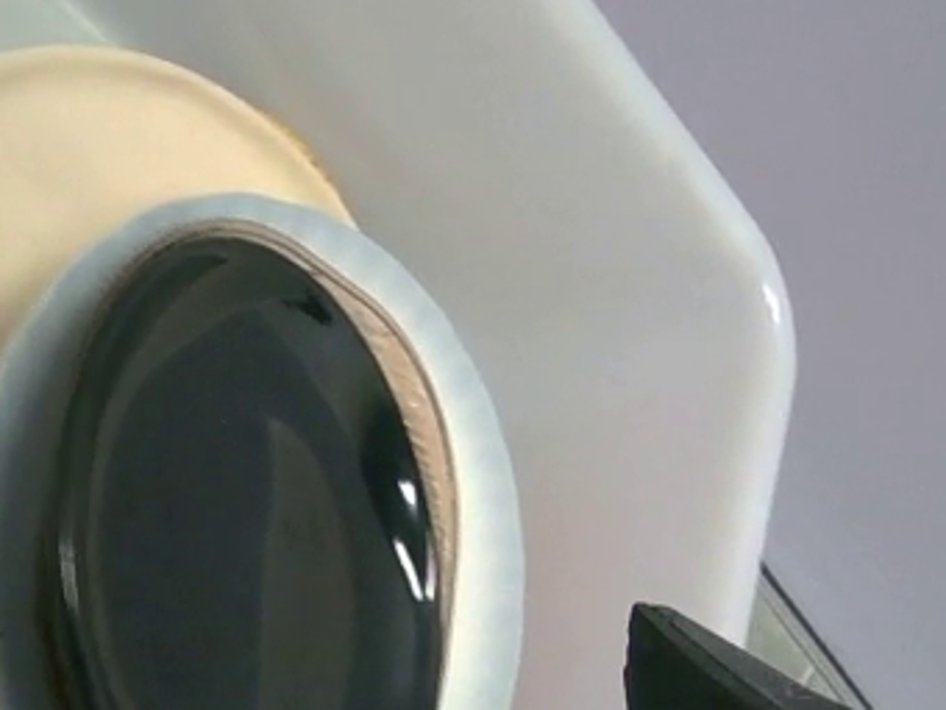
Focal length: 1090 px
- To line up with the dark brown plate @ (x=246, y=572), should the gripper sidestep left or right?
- Left
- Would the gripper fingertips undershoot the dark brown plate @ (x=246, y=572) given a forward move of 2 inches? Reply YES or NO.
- YES
